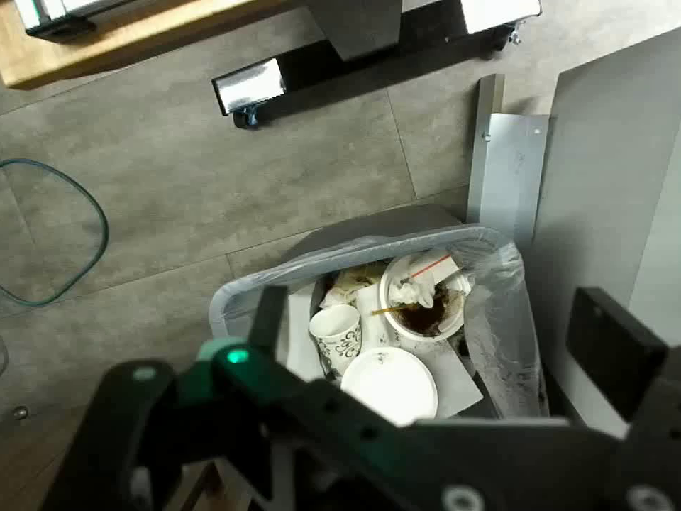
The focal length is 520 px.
**Point to any cup, then give the depth in meters. If it isn't there, say N/A.**
<338, 347>, 0.882 meters

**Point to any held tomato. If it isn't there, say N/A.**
N/A

**Depth reading at the surface at <284, 235>?**
1.201 meters

